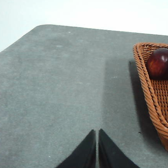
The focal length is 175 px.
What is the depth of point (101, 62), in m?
0.45
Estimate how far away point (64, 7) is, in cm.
65.6
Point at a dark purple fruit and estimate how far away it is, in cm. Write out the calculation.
Location: (163, 63)
Endpoints: (162, 48), (162, 79)
Size in the image = 79 − 48 = 31 px
True size ≈ 6.5 cm
Distance = focal length × true size ÷ size in the image = 175 × 6.5 ÷ 31 = 36.7 cm
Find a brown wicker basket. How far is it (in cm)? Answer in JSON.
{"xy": [156, 115], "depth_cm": 21.1}
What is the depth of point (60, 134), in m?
0.26
